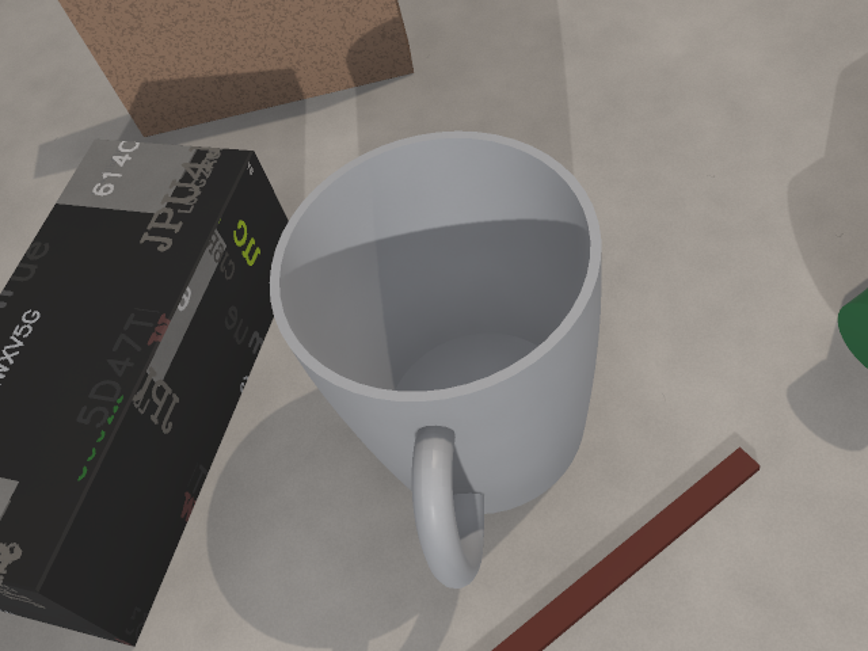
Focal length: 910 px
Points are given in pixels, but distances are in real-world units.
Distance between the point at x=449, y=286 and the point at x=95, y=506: 13.4 centimetres
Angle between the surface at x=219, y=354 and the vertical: 0°
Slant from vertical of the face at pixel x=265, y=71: 0°
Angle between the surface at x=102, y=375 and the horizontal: 0°
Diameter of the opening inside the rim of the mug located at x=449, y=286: 8.4 centimetres
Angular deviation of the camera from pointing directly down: 35°
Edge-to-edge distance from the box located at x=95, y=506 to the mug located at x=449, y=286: 4.9 centimetres
